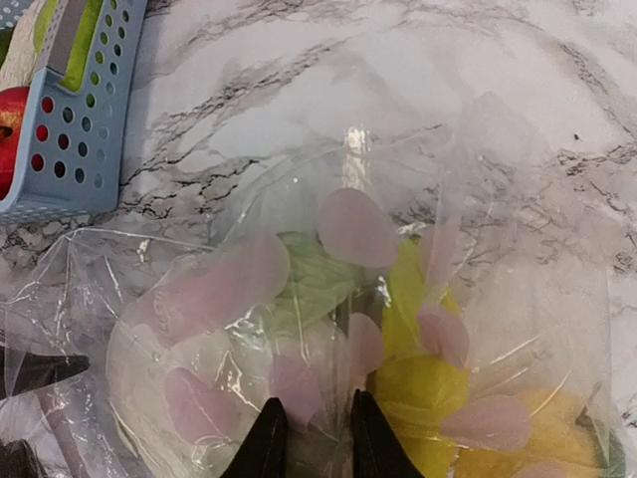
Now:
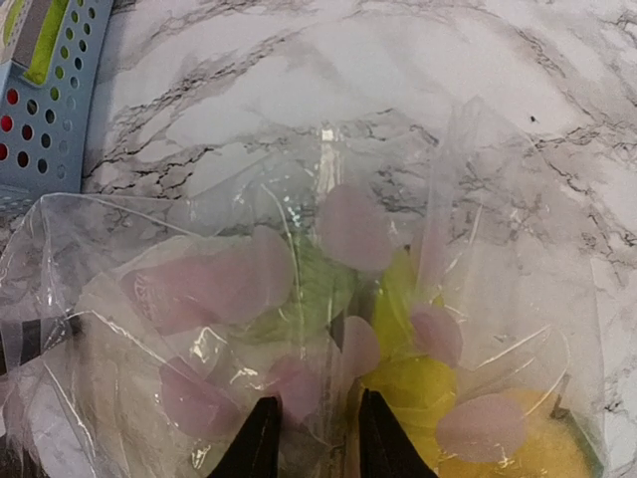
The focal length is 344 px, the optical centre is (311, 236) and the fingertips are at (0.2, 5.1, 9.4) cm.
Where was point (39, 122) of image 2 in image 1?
[75, 131]
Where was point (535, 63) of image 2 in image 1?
[579, 79]
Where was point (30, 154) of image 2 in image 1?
[67, 164]
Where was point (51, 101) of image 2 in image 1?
[87, 108]
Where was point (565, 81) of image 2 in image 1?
[607, 97]
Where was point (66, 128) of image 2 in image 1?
[102, 136]
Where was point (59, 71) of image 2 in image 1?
[94, 77]
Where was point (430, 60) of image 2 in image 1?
[476, 74]
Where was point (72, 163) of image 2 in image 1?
[109, 172]
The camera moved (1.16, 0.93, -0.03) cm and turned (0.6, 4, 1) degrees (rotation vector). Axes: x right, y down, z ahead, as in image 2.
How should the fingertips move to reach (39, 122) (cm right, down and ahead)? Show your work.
In image 1: (75, 131)
Lens distortion: too large to triangulate
Depth ≈ 13.9 cm
Right of the camera ≈ -14.8 cm
Down from the camera ≈ -6.2 cm
From the fingertips = (right, down, depth) - fingertips = (-14.8, -6.2, 13.9) - (0.2, 5.1, 9.4) = (-15.0, -11.3, 4.5) cm
Between the fingers? no
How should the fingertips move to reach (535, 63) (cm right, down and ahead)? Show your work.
In image 1: (579, 79)
Lens distortion: too large to triangulate
Depth ≈ 15.6 cm
Right of the camera ≈ 13.4 cm
Down from the camera ≈ -10.3 cm
From the fingertips = (right, down, depth) - fingertips = (13.4, -10.3, 15.6) - (0.2, 5.1, 9.4) = (13.2, -15.4, 6.2) cm
Between the fingers? no
